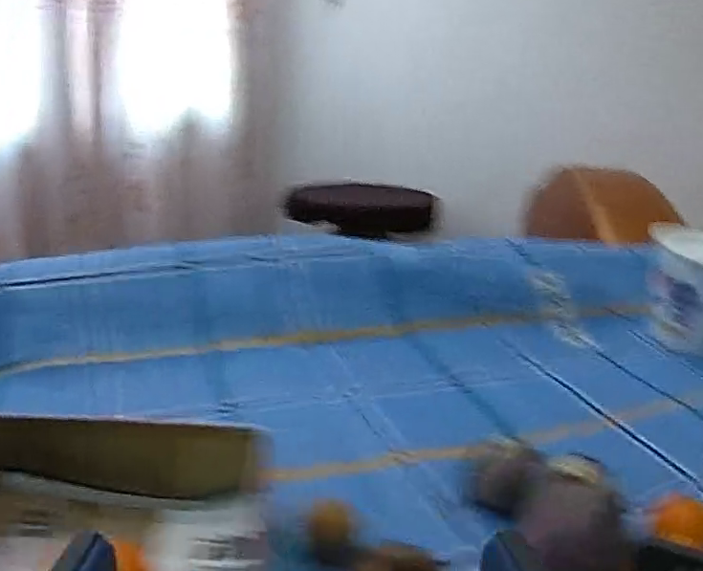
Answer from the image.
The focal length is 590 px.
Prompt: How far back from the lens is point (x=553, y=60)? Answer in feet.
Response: It's 7.7 ft away.

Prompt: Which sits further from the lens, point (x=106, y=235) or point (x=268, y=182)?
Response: Farther: point (x=268, y=182)

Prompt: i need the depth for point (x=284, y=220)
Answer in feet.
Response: 8.9 ft, roughly.

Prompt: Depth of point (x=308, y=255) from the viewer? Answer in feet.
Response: It's 1.6 ft away.

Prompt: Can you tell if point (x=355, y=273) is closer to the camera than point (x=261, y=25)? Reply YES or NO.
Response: YES

